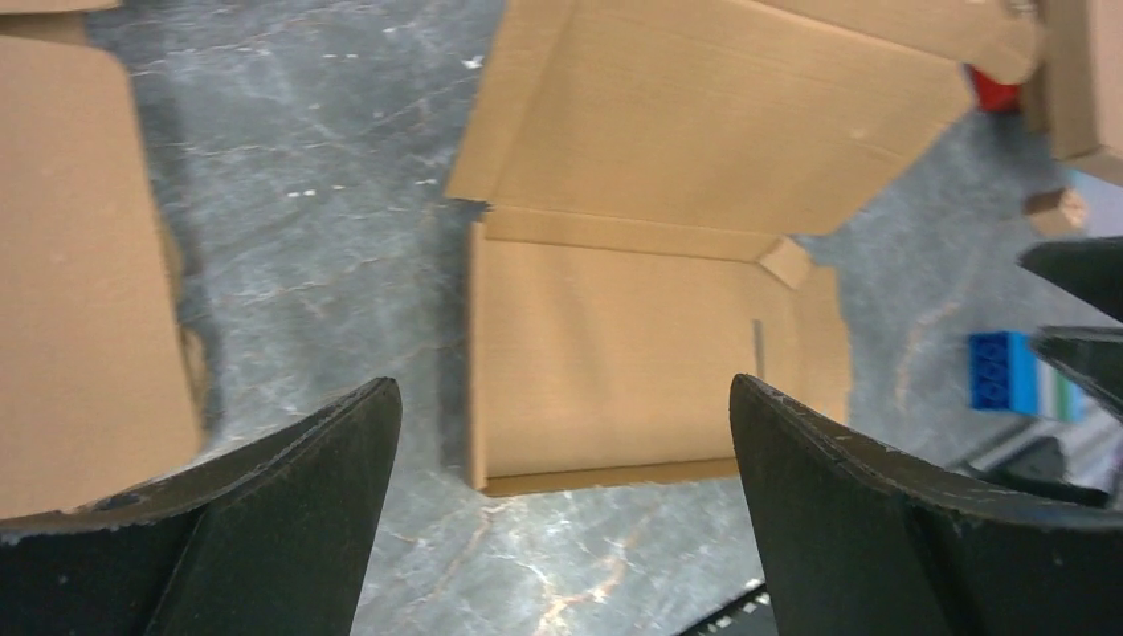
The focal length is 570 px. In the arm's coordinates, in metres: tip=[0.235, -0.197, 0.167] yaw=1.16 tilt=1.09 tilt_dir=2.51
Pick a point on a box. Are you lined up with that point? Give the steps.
Box: at (691, 131)
Where the gripper would land if lowered straight down: (444, 402)
Offset right in the picture ≈ 0.091 m
Offset up in the picture ≈ 0.121 m
Picture right, in the arm's axes = (cos(yaw), sin(yaw)) = (cos(1.16), sin(1.16)) = (0.399, 0.917)
Picture up, in the arm's axes = (-sin(yaw), cos(yaw)) = (-0.917, 0.399)
Move = offset right · picture right + offset up · picture up = 0.091 · (0.399, 0.917) + 0.121 · (-0.917, 0.399) = (-0.075, 0.132) m
Target = tip + move = (0.235, -0.197) + (-0.075, 0.132) = (0.160, -0.065) m
Length of the move = √((-0.075)² + 0.132²) = 0.152 m
Lined up (within 0.02 m)? 0.152 ≥ 0.02, so no
